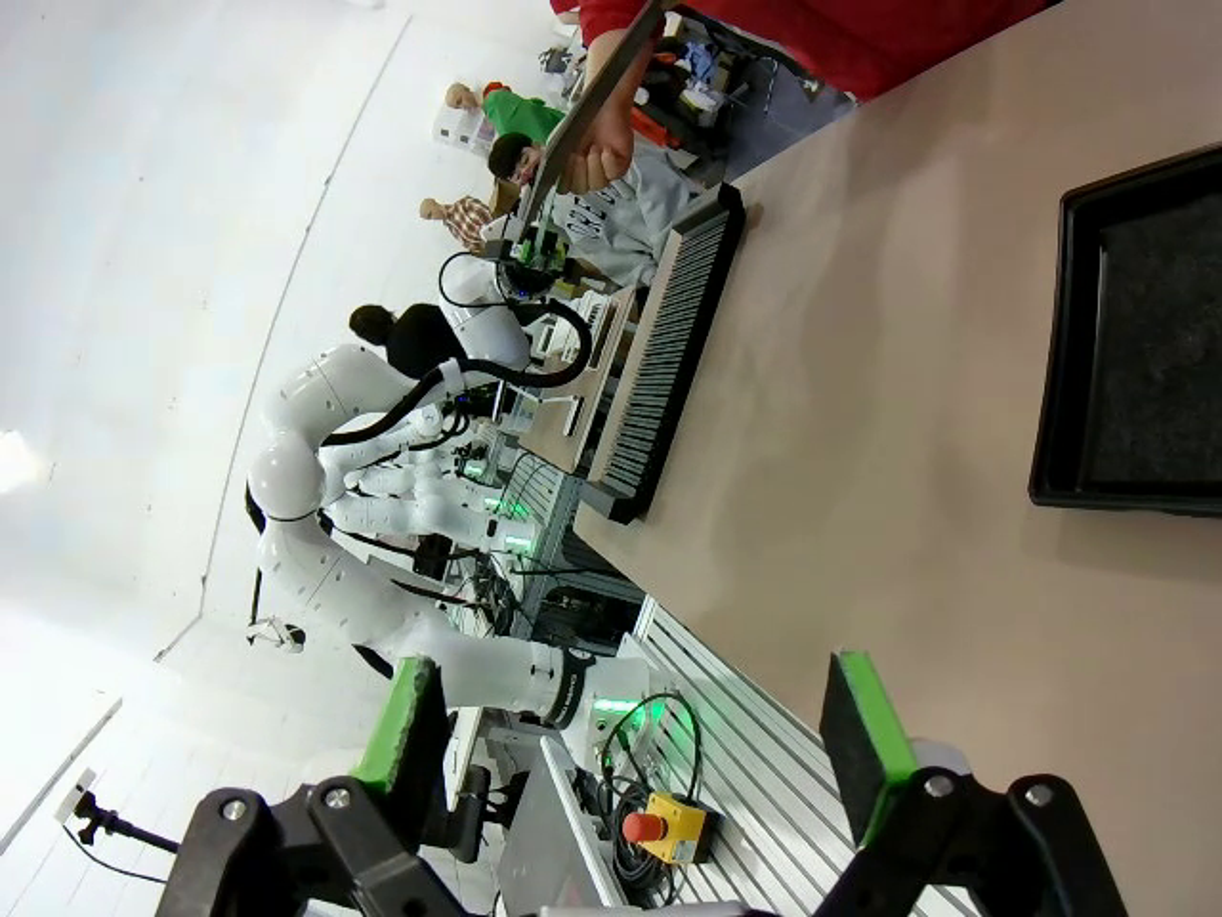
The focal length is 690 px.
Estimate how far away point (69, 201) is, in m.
3.791
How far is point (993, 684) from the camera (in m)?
0.323
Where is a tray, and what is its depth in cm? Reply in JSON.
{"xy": [1056, 344], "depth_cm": 31.3}
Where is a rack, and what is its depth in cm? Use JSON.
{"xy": [667, 344], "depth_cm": 96.8}
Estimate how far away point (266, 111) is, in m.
4.242
